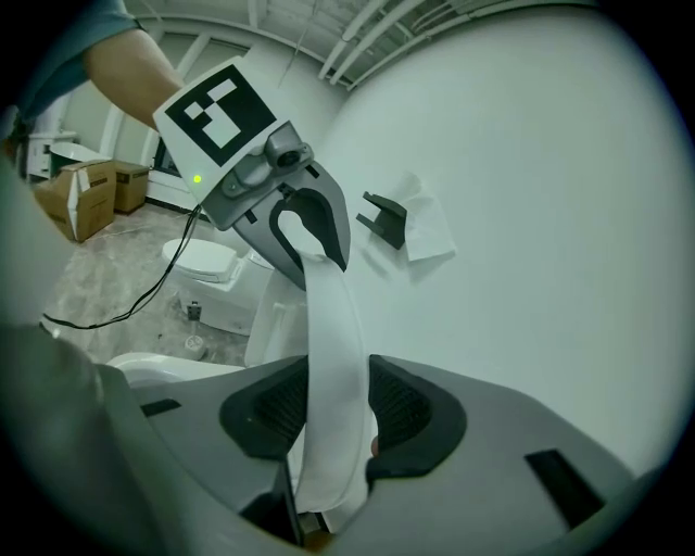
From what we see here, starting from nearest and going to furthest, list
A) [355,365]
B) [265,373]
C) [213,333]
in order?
1. [265,373]
2. [355,365]
3. [213,333]

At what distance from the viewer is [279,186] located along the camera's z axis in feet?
0.407

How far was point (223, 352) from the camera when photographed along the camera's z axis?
33.07 inches

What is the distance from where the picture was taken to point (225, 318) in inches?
36.16

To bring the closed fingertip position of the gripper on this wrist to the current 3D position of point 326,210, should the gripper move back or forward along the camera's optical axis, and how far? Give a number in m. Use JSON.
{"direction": "forward", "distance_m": 0.051}

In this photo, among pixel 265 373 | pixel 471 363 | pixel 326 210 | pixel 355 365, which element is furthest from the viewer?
pixel 471 363

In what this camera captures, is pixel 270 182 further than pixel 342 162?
No

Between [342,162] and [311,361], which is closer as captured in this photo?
[311,361]

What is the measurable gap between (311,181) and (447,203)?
352 mm

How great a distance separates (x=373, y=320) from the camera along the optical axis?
462mm

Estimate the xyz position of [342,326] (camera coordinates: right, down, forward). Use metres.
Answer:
(-0.003, 0.034, 0.108)

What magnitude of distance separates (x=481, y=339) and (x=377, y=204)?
0.401 meters

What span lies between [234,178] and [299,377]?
0.141 meters

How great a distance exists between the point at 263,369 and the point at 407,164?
2.078 feet

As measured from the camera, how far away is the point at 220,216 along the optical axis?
0.101 metres

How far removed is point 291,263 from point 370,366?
105mm

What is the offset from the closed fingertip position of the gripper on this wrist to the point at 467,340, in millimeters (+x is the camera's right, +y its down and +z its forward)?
(230, 65, 147)

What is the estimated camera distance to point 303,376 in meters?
0.088

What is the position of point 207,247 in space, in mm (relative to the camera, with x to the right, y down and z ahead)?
(-880, -187, 856)

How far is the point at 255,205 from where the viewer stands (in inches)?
4.51

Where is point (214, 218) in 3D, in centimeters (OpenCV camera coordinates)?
(-9.8, -4.3, 10.0)

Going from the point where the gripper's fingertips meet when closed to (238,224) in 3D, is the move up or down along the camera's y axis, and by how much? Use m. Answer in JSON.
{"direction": "up", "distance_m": 0.093}

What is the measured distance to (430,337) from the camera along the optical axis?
31.6 centimetres

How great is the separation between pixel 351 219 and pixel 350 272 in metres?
0.243

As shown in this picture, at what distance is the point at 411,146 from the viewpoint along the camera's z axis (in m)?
0.471

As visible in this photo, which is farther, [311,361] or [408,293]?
[408,293]

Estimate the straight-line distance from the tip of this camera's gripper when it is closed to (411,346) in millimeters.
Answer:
305
